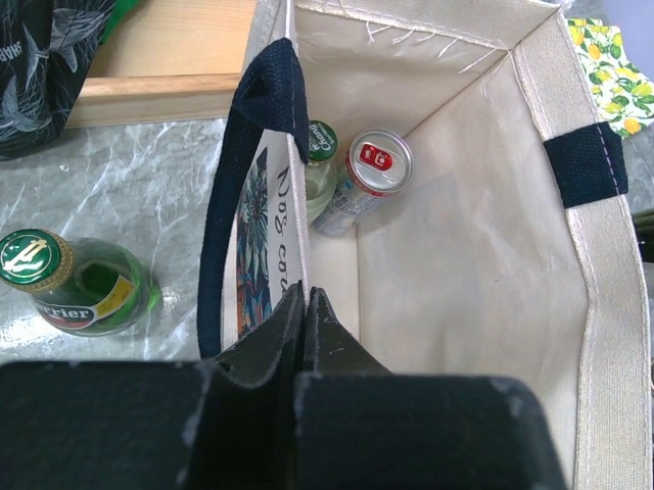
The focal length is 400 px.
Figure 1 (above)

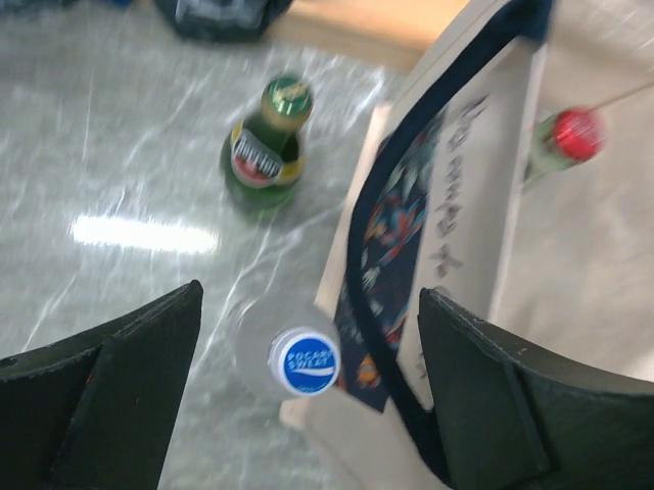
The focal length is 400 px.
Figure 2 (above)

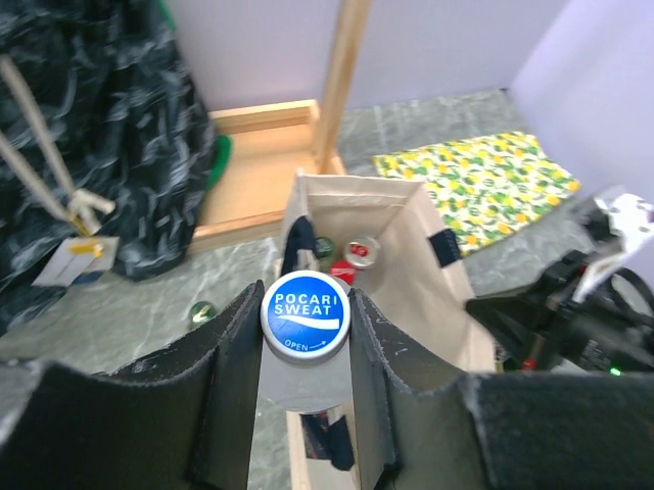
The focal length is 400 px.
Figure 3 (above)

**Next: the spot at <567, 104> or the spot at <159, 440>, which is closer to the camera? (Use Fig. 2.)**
the spot at <159, 440>

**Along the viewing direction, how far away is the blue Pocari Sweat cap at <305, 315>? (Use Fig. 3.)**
127 millimetres

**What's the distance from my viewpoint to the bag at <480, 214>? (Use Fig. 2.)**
202 millimetres

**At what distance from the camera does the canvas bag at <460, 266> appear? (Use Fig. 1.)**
283 millimetres

